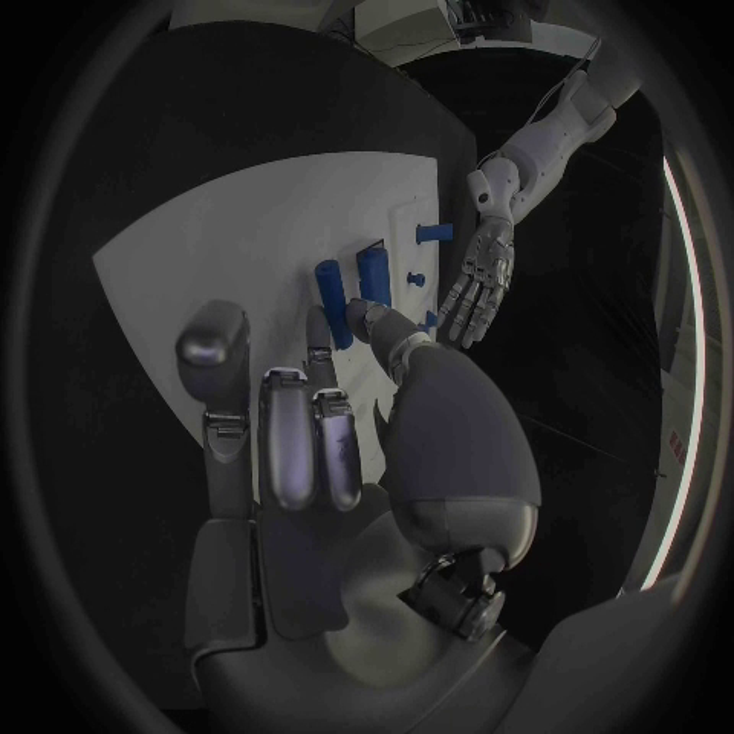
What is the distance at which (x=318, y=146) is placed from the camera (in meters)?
0.124

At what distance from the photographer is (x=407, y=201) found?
0.751ft

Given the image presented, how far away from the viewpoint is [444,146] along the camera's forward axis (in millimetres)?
280

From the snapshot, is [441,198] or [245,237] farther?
[441,198]

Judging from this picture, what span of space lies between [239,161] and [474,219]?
27.48 inches

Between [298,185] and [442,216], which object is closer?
[298,185]

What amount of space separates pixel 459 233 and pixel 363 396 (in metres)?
0.418

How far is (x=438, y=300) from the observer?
0.396m

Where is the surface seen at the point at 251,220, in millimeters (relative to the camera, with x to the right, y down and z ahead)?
(-71, -75, 108)

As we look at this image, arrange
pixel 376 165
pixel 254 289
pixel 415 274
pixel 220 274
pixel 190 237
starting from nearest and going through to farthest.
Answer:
pixel 190 237, pixel 220 274, pixel 254 289, pixel 376 165, pixel 415 274

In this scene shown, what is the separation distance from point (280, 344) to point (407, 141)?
257 mm

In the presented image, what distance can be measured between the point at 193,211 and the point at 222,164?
0.095ft

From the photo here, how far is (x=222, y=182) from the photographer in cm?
8.6

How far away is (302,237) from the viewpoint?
14.0 cm

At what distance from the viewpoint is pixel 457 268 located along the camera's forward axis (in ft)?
1.532

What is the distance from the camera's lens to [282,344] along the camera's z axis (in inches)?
6.03

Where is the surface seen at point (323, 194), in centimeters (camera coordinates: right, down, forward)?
(-3.1, -11.1, 14.2)

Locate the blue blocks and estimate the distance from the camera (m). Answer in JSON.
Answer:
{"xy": [373, 279], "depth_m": 0.169}
